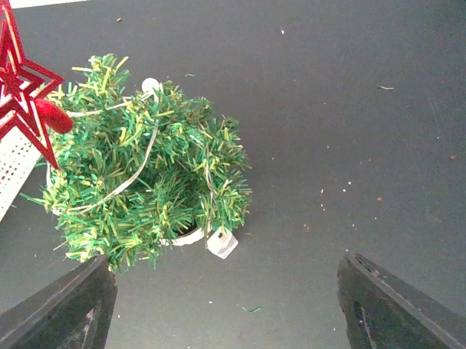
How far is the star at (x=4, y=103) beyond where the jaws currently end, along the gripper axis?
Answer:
5.4 centimetres
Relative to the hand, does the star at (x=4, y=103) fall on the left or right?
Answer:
left
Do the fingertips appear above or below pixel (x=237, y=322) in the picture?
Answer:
above
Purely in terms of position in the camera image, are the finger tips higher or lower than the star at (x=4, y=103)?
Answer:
lower
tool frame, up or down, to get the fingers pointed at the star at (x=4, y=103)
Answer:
up
